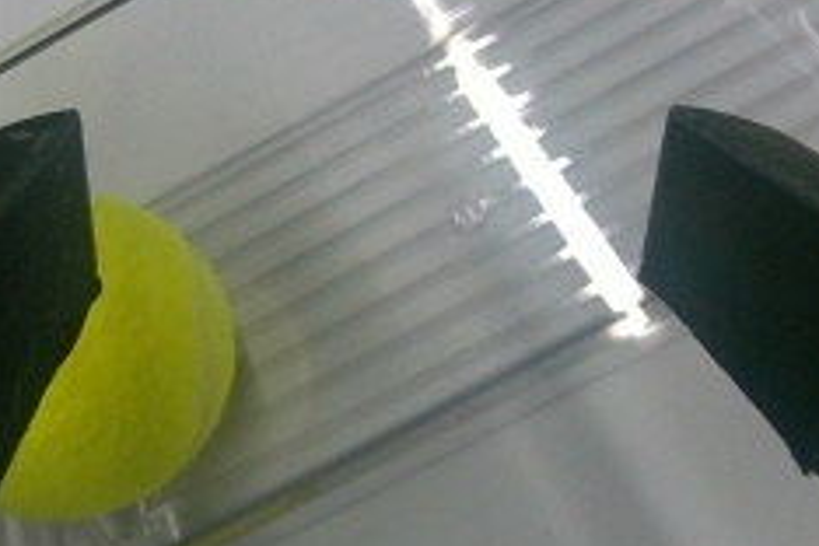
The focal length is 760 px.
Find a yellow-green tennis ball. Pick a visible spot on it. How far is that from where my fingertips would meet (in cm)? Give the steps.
Where the fingertips would meet: pixel (377, 215), depth: about 11.2 cm
Yellow-green tennis ball: pixel (124, 421), depth: about 13.9 cm
Forward = object depth - fingertip depth = 13.9 - 11.2 = 2.7 cm
Right of the fingertips: about -4.4 cm
Down from the fingertips: about 3.9 cm
Distance = sqrt(forward^2 + right^2 + down^2) = sqrt(2.7^2 + (-4.4)^2 + 3.9^2) = 6.5 cm
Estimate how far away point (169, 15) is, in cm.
24.1
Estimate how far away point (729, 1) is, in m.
0.195
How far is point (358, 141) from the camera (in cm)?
20.6
